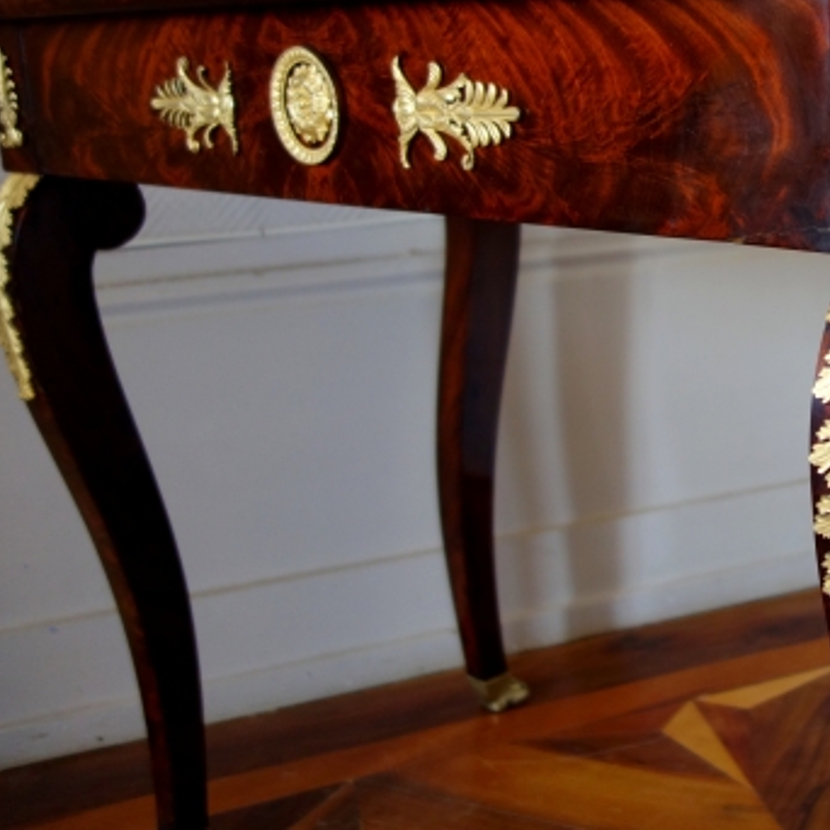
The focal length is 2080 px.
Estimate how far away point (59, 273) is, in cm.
143.7
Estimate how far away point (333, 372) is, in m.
1.877
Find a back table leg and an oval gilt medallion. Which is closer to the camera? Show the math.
Back table leg: at (476, 438), depth ~ 177.6 cm
Oval gilt medallion: at (304, 105), depth ~ 119.6 cm
Compare the depths: 119.6 < 177.6
Answer: oval gilt medallion
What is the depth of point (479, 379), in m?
1.759
